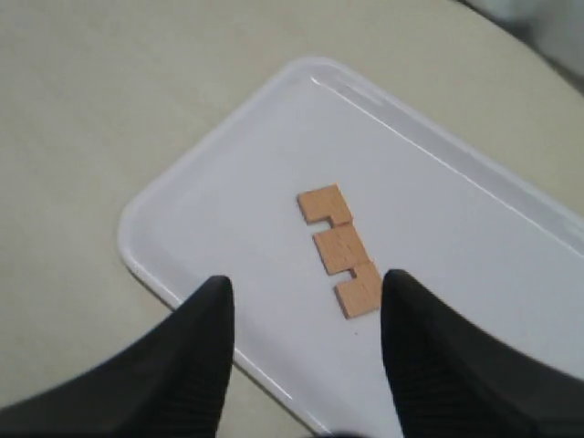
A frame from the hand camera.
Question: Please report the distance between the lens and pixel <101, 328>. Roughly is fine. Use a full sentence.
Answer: The camera is separated from pixel <101, 328> by 22 cm.

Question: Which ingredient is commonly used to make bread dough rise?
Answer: Yeast.

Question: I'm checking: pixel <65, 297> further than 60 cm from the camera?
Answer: no

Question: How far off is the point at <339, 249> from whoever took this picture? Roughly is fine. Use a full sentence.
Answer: From the viewpoint of this photo, the point at <339, 249> is 25 cm away.

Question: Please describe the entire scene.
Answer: A white tray with rounded corners and a raised rim rests on a beige surface. Three flat, orange-brown, roughly square shapes lie in a row in the tray, touching or nearly touching one another. Two dark gripper fingers extend into view from the bottom edge, and a blurry grey area is visible in the upper right corner.

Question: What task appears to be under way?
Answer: The gripper appears to be handling or arranging small flat pieces, although the exact task is unclear.

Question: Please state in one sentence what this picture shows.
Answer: The picture shows two dark gripper fingers near a white tray that holds three flat, orange-brown, roughly square shapes.

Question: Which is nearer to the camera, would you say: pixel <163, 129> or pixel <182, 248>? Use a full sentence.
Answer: For pixel <163, 129> versus pixel <182, 248>, closer to the camera is pixel <182, 248>.

